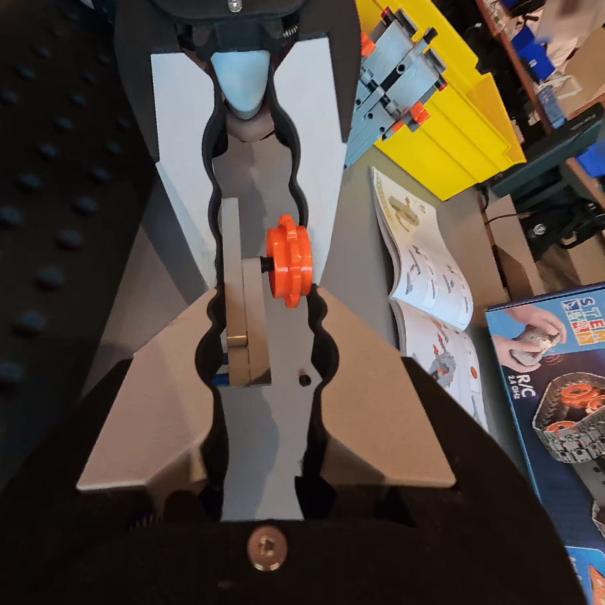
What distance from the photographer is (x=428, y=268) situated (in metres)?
0.358

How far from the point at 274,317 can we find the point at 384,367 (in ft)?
0.477

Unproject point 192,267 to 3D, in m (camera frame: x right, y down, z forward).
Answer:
(-0.070, -0.021, 0.204)

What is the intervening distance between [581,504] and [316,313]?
328 millimetres

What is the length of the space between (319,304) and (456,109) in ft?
1.251

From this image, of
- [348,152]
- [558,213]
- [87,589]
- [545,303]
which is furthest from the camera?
[558,213]

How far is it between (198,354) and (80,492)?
0.042 m

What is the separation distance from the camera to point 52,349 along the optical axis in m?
0.124

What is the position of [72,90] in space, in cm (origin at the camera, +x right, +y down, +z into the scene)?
(-12.7, -11.6, 17.6)

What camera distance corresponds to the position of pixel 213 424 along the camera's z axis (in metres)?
0.071

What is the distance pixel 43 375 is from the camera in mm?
118

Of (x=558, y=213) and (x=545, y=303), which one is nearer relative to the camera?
(x=545, y=303)

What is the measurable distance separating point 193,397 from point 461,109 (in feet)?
1.443

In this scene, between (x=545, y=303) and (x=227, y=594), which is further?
(x=545, y=303)

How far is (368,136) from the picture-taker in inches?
12.78

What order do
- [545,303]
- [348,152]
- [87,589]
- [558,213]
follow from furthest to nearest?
[558,213] → [545,303] → [348,152] → [87,589]

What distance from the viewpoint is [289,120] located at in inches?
5.58

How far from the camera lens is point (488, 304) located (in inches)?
18.67

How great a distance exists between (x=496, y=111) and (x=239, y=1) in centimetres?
50.7

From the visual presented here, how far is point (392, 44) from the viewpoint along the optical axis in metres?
0.278

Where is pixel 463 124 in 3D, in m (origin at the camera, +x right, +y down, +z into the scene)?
(0.179, -0.202, 0.409)

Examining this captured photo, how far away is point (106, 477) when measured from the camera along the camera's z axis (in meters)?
0.059
